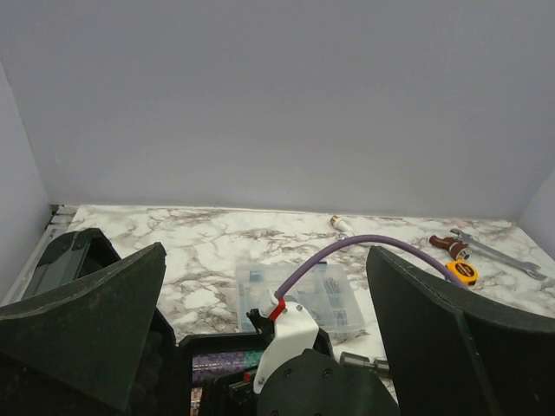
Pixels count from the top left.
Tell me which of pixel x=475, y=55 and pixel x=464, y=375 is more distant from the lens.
Pixel x=475, y=55.
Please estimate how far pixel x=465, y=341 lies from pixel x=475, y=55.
0.737 m.
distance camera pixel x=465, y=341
0.071 m.
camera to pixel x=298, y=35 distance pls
0.583 m.
